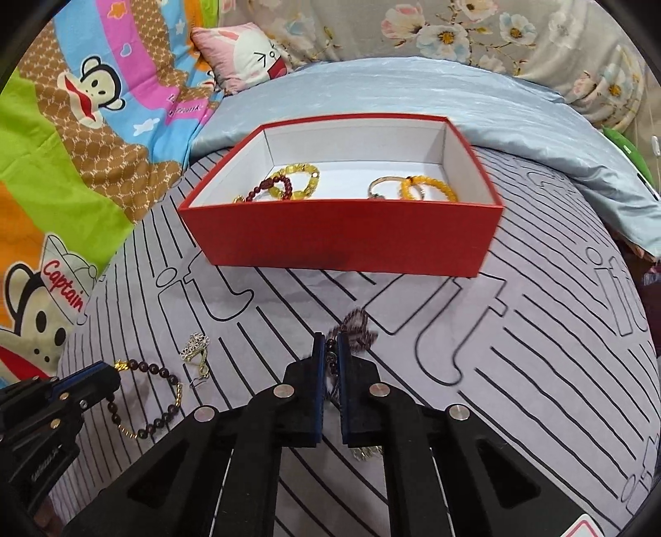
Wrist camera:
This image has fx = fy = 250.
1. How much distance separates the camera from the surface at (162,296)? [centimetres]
20.4 centimeters
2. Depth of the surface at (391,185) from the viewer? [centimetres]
25.6 centimeters
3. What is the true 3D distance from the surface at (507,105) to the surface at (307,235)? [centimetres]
61.6 centimeters
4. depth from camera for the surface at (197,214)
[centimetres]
16.6 centimeters
